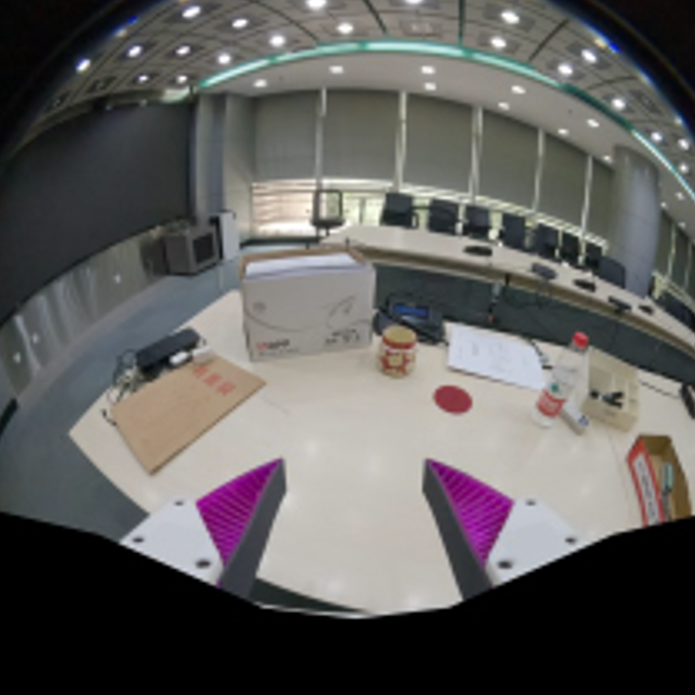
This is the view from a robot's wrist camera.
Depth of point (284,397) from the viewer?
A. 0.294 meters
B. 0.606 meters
B.
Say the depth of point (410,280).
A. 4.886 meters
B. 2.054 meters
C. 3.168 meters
B.
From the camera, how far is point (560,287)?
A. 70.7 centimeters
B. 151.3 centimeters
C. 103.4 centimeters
B.
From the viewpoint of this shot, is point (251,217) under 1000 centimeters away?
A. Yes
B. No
A.
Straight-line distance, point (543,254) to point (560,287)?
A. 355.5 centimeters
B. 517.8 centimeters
A.
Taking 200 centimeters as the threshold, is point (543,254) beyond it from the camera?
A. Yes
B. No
A.
